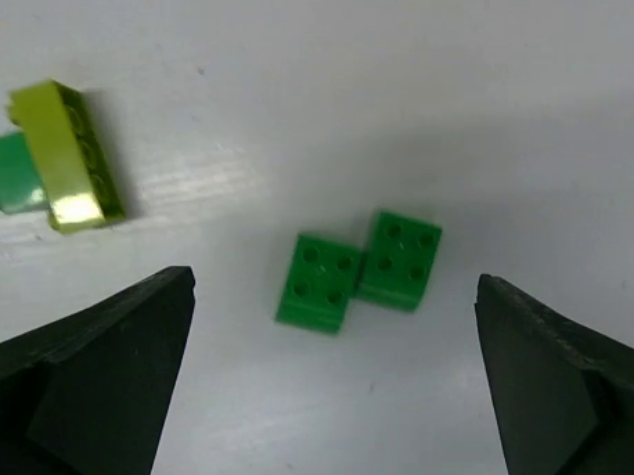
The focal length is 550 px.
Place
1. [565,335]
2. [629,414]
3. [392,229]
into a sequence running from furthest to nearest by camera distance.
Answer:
[392,229] → [565,335] → [629,414]

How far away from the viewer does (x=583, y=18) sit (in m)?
0.270

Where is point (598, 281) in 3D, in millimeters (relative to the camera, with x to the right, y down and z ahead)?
(152, 24, 283)

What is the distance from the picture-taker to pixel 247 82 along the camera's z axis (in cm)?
26.6

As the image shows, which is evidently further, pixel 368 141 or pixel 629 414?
pixel 368 141

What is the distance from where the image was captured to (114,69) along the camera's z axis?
0.263m

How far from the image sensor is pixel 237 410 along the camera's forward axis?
11.03 inches

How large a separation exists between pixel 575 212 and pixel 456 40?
0.109 m

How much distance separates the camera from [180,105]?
0.871 feet

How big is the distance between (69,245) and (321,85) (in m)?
0.145

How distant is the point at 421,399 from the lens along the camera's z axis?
28.4 cm

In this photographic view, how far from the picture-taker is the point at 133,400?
0.376ft

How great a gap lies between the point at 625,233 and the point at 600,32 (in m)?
0.107

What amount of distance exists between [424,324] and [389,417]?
0.171 ft

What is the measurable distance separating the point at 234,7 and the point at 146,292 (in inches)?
7.28

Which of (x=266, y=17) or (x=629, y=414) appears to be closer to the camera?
(x=629, y=414)

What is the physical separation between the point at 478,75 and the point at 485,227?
0.256 ft

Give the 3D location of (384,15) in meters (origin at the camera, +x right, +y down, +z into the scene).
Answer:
(0.033, -0.110, 0.266)

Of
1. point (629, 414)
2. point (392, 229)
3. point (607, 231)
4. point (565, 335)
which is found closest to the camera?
point (629, 414)

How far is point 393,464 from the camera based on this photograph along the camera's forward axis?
0.287 m

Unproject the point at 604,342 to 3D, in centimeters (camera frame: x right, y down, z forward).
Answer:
(5.1, 1.9, 9.3)

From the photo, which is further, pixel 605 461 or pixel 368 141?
pixel 368 141

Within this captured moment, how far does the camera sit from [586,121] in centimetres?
27.5
